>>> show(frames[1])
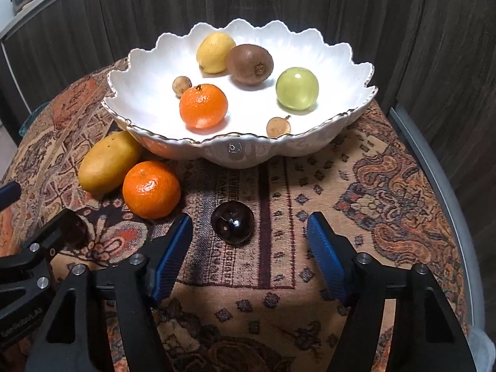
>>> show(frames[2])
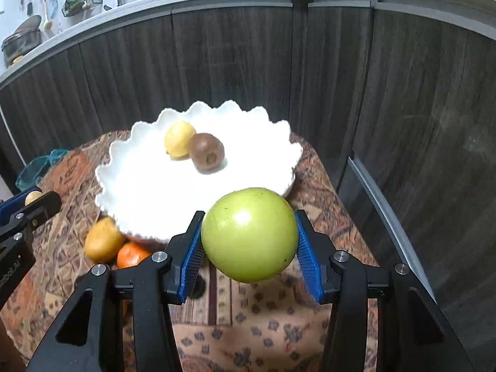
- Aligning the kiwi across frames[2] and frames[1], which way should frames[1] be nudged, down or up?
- down
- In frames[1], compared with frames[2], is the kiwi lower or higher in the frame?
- higher
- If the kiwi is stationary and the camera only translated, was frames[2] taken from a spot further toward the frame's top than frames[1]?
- yes
